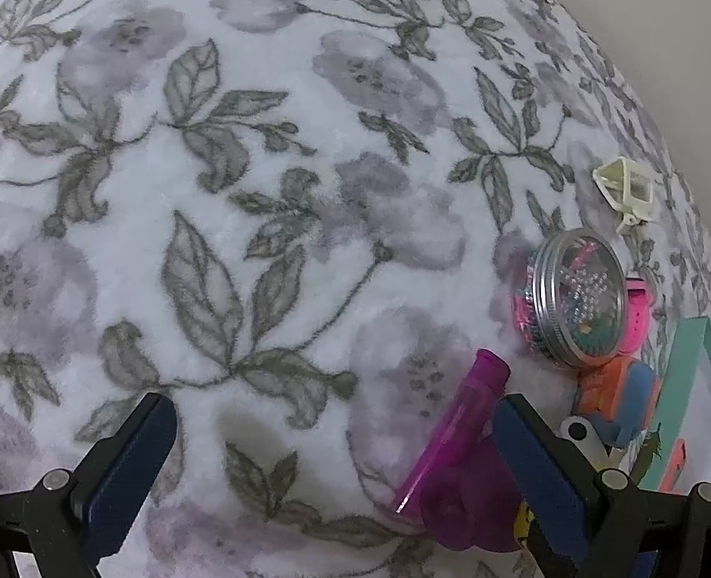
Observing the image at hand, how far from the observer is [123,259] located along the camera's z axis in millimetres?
124

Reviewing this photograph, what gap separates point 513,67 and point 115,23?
0.240 metres

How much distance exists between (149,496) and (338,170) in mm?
150

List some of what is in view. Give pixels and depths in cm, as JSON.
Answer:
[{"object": "magenta comb", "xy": [456, 434], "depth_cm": 14.9}, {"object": "tin", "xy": [576, 296], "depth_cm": 16.3}]

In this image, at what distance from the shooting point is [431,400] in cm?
15.8

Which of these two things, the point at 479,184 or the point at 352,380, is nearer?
the point at 352,380

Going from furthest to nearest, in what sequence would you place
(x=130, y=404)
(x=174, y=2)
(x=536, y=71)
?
(x=536, y=71) → (x=174, y=2) → (x=130, y=404)

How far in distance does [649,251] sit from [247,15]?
317mm

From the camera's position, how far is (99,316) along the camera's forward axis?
0.118m

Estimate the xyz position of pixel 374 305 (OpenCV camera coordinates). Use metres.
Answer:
(0.008, 0.006, 0.155)

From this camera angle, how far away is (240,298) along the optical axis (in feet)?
0.452

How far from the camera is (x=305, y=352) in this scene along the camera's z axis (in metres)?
0.143

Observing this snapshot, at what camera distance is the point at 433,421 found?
0.157 meters

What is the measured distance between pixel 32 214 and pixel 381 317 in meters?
0.148

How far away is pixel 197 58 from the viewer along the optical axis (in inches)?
5.70

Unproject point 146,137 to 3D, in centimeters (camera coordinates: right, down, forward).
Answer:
(-8.3, -6.1, 13.3)

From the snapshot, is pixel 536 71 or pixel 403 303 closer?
pixel 403 303

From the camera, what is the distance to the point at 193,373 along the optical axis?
128 millimetres
